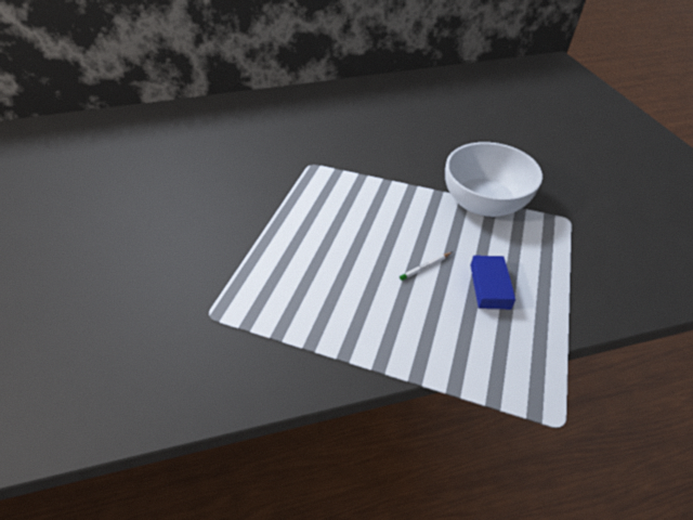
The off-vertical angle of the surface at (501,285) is 90 deg.
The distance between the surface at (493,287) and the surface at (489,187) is 0.241 m.
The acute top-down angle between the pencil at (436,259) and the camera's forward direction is 59 deg.
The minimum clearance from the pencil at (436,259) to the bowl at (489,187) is 0.083 m.
